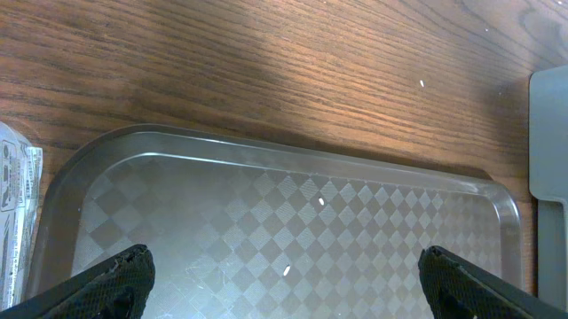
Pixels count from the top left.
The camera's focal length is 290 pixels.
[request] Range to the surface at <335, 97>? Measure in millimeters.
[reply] Approx. 235 mm
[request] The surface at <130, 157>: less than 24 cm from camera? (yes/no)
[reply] Yes
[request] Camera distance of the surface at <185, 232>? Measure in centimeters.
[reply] Approx. 17.5 cm
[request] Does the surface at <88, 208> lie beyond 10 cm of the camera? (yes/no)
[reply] Yes
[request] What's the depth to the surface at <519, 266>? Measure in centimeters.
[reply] Approx. 30.4 cm
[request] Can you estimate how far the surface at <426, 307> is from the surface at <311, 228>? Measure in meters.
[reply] Approx. 0.141 m
